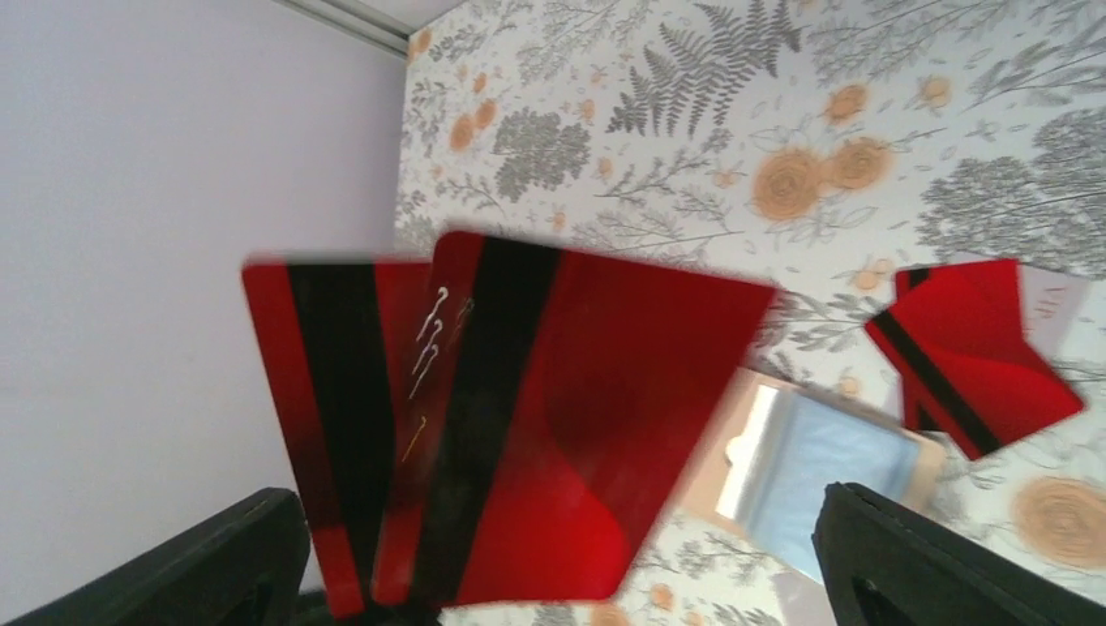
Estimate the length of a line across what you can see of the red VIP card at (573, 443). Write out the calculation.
Physical span ~ 5.0 cm
Edges: (411, 413), (683, 464)
Span in the image = sqrt((683 - 411)**2 + (464 - 413)**2) = 277 px
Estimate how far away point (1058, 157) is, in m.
0.263
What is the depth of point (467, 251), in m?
0.077
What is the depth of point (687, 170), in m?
0.402
